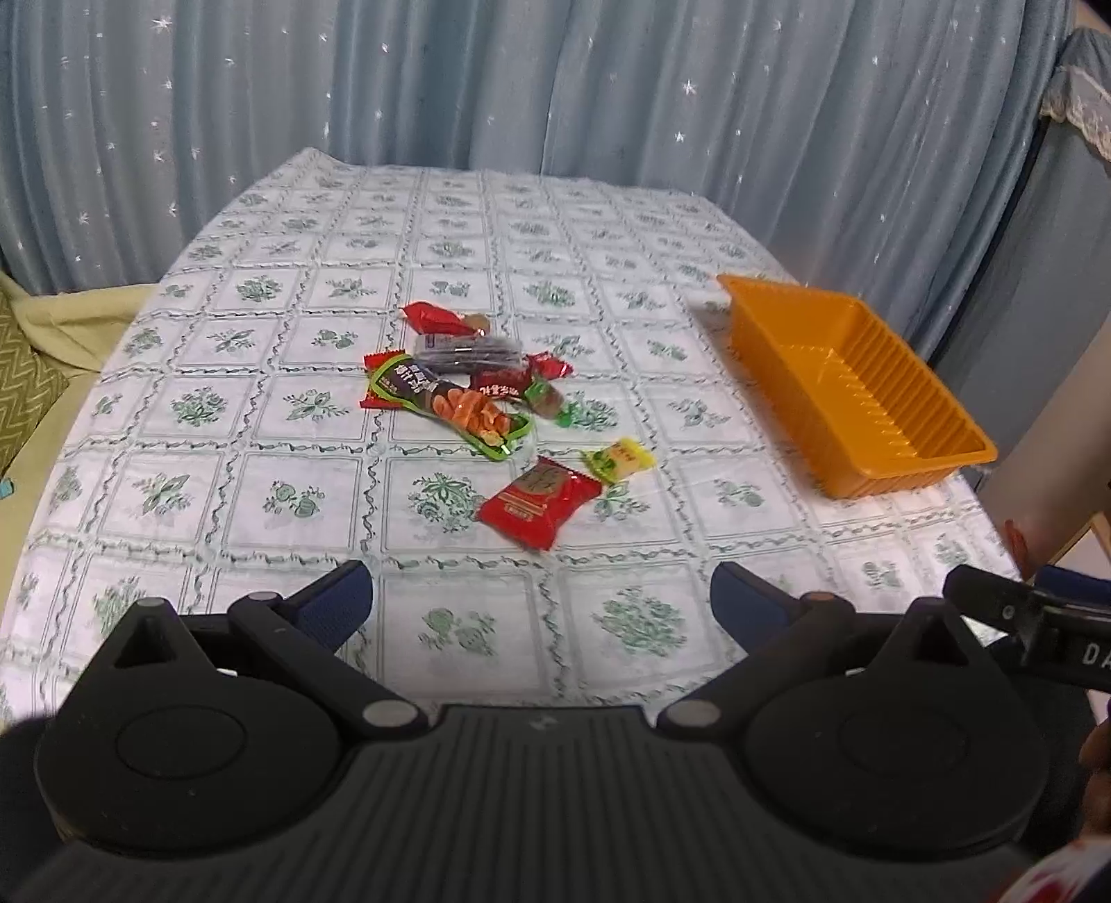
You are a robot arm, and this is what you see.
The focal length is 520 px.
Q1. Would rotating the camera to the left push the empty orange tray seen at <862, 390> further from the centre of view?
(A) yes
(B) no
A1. (A)

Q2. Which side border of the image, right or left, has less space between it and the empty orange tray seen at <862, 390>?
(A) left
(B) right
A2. (B)

